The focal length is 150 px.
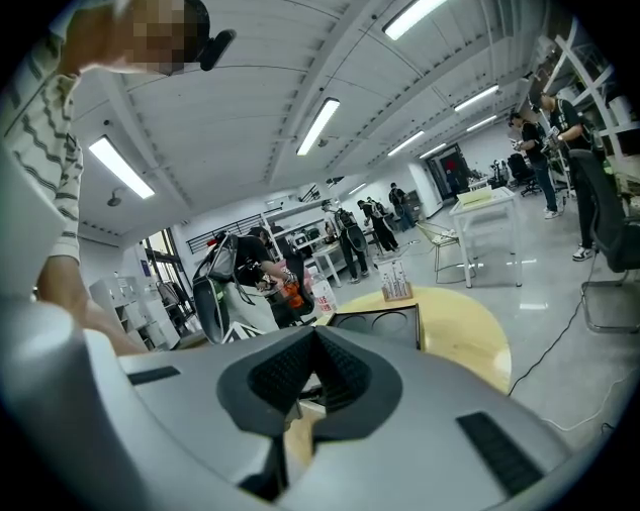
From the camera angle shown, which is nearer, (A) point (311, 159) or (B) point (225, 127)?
(B) point (225, 127)

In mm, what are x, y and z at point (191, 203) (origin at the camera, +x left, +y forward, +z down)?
(2763, 2611, -1112)

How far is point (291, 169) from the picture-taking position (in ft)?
11.221

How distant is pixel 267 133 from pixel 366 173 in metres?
3.391

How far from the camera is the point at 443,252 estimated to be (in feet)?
6.974

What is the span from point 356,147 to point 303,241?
2693mm

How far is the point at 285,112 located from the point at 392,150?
134.72 inches

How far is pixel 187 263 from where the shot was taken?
5.710 meters

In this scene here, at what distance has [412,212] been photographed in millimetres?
4263

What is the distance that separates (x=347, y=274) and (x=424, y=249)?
5.551ft

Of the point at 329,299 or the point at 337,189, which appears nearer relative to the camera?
the point at 329,299

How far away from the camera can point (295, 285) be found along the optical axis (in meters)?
1.601

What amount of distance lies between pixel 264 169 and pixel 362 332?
359.8cm

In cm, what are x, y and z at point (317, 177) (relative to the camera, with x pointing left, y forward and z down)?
(5.4, 394.8, -217.4)

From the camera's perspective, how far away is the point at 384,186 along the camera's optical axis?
14.267ft

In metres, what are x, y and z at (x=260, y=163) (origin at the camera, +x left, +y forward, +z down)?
(1.206, 2.688, -1.872)

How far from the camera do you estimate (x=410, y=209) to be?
4.261 metres

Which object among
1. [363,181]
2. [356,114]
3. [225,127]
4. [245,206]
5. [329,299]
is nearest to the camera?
[329,299]

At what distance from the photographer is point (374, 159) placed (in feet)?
13.937

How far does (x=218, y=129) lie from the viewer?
57.16 inches

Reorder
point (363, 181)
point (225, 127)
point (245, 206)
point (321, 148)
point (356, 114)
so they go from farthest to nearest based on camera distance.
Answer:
1. point (245, 206)
2. point (363, 181)
3. point (321, 148)
4. point (356, 114)
5. point (225, 127)

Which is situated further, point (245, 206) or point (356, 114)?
point (245, 206)

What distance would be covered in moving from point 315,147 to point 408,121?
2533 millimetres
